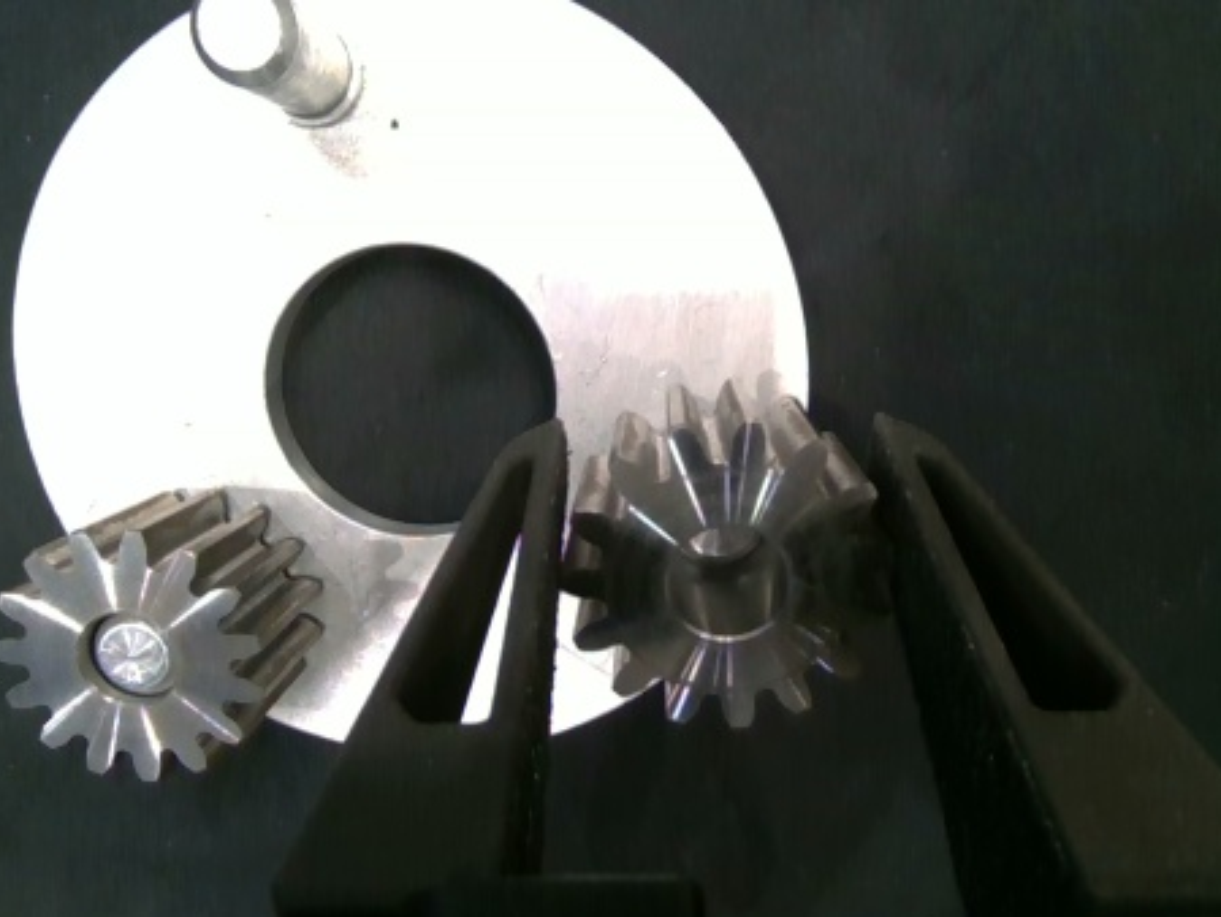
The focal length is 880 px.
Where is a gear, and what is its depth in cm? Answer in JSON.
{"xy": [156, 609], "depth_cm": 13.1}
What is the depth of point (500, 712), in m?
0.076
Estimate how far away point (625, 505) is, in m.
0.106
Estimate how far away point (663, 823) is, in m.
0.178
